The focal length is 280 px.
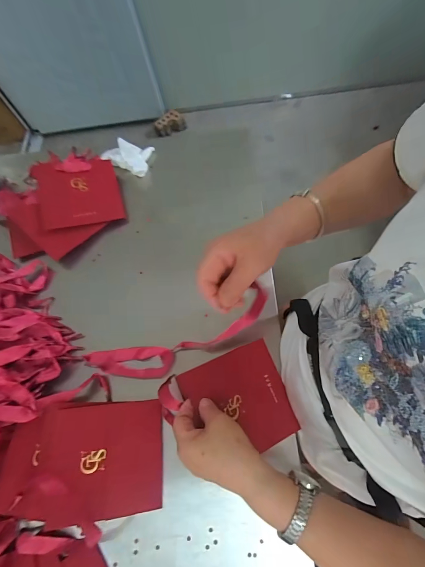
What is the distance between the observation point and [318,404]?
317 millimetres

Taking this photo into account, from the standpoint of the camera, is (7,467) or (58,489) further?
(7,467)

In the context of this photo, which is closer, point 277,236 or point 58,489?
point 277,236

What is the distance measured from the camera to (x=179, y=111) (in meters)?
1.89

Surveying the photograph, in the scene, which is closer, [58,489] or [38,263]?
[58,489]

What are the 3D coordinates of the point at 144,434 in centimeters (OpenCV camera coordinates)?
(-9.6, 22.0, 40.0)

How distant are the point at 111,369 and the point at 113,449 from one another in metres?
0.12

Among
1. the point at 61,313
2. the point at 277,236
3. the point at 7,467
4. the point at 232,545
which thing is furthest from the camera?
the point at 61,313

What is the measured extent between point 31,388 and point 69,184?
379 mm

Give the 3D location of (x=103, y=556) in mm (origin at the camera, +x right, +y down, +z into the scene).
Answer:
(-141, 357, 351)

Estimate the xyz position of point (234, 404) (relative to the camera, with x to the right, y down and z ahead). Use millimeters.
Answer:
(31, 164, 363)

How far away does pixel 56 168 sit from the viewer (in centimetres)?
59.4

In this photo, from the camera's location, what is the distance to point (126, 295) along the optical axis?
51.9 centimetres

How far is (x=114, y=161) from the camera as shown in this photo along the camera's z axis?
64.5cm

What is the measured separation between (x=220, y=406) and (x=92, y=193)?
47.1cm

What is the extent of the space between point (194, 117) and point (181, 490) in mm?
2015

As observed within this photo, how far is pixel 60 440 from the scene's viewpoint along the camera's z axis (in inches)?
15.08

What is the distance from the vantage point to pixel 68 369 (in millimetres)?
487

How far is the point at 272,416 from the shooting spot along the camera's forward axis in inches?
14.77

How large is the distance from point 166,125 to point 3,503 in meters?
1.94

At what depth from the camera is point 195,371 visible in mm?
375

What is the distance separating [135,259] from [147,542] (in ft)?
1.41

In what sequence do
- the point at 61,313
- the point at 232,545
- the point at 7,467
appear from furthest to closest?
the point at 61,313, the point at 7,467, the point at 232,545
